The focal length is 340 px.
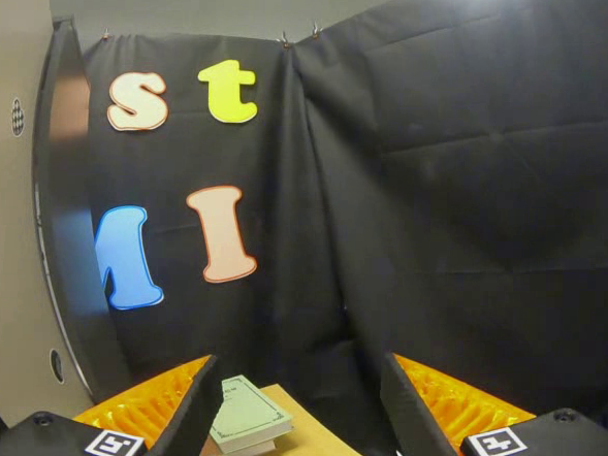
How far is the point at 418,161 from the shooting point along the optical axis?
722 mm

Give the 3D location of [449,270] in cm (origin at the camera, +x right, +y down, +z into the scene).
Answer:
(33.1, 11.1, 69.3)

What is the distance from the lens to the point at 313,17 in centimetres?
100.7

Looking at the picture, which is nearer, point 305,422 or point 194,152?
point 305,422

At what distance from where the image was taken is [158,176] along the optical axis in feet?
2.488

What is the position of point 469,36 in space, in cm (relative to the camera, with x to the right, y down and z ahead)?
(39.1, -50.9, 58.0)

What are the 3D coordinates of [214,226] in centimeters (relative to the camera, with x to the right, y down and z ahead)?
(-23.1, -0.4, 82.4)

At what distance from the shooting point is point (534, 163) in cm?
54.0

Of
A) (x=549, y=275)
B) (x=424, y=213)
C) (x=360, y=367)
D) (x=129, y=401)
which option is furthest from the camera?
(x=360, y=367)

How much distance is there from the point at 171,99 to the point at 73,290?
679 mm

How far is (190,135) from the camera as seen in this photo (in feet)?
2.666

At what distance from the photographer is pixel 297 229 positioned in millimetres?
904

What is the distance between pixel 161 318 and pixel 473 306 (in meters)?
0.735

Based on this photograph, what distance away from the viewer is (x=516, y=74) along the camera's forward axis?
52.6 cm

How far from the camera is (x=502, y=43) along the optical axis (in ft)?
1.732

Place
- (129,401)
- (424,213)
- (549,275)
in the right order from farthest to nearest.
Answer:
(424,213) > (549,275) > (129,401)

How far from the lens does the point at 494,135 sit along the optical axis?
23.21 inches

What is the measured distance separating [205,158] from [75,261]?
0.533 m

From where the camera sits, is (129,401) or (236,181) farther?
(236,181)

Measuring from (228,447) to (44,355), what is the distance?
34.9cm

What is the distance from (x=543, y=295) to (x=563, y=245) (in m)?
0.128

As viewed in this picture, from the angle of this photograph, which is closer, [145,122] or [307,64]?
[145,122]

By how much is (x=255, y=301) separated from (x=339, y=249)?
27.8cm
